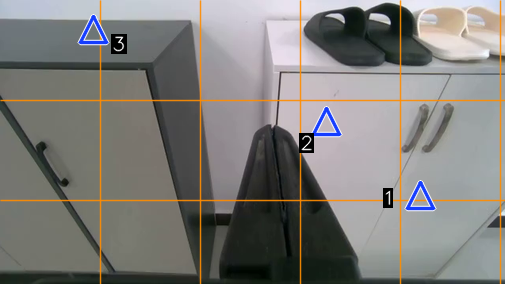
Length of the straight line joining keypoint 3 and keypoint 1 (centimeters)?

~70.6 cm.

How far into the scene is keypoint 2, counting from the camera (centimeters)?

~40.8 cm.

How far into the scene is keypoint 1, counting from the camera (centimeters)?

~50.3 cm.

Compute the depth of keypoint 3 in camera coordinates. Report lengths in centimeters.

~49.4 cm.

